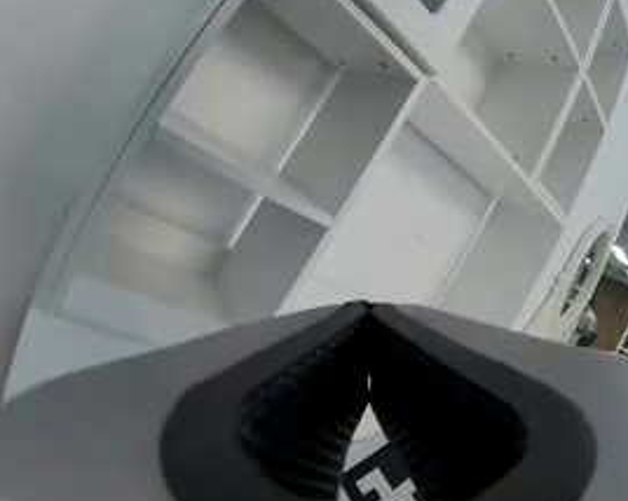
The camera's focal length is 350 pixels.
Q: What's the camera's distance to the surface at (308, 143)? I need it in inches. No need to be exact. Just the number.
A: 24
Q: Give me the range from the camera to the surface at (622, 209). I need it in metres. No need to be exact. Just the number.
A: 1.80
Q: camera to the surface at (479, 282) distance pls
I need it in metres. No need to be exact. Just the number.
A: 1.00
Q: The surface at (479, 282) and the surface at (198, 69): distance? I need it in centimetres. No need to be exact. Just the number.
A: 92
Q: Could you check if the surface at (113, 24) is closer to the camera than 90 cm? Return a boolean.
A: True
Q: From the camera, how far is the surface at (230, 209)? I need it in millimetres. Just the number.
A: 653
